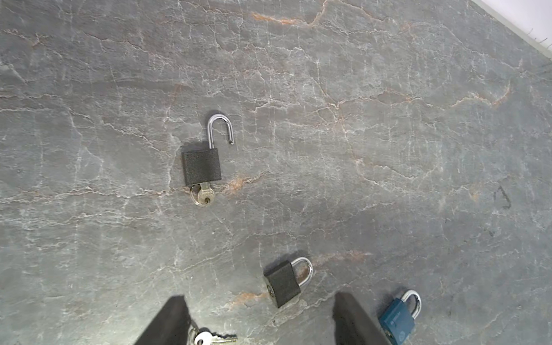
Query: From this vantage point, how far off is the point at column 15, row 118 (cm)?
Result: Approx. 18.9 cm.
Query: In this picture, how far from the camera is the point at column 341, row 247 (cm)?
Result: Approx. 32.2 cm.
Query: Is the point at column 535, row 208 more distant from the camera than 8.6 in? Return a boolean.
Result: True
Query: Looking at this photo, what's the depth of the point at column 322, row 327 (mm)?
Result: Approx. 307 mm.
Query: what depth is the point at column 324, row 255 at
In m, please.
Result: Approx. 0.312 m.
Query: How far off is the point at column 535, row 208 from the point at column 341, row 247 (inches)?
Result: Approx. 17.1 in.
